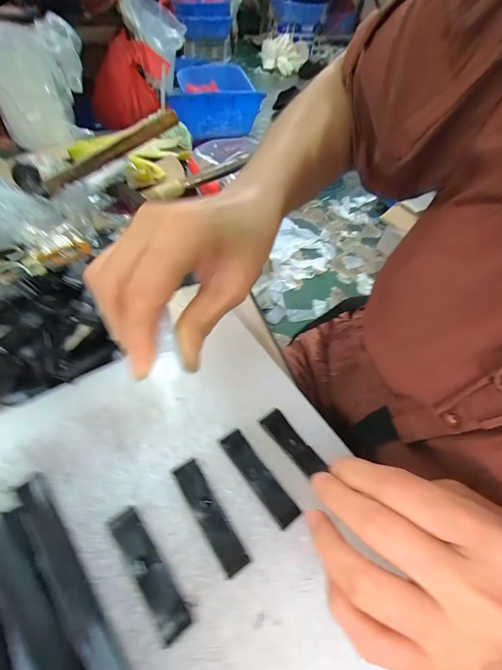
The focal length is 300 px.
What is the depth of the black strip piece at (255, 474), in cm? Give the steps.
Endpoints: (226, 435), (292, 521)
Physical size: about 6.9 cm
Size in pixels = sqrt((292 - 226)^2 + (521 - 435)^2) = 108 px
Distance = focal length * physical size / size in pixels = 300 * 6.9 / 108 = 19.2 cm
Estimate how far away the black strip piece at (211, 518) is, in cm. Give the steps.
Endpoints: (182, 465), (240, 571)
Physical size: about 7.2 cm
Size in pixels = sqrt((240 - 182)^2 + (571 - 465)^2) = 121 px
Distance = focal length * physical size / size in pixels = 300 * 7.2 / 121 = 17.9 cm
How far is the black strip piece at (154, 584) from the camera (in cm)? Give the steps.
Endpoints: (121, 511), (180, 634)
Physical size: about 7.4 cm
Size in pixels = sqrt((180 - 121)^2 + (634 - 511)^2) = 136 px
Distance = focal length * physical size / size in pixels = 300 * 7.4 / 136 = 16.3 cm
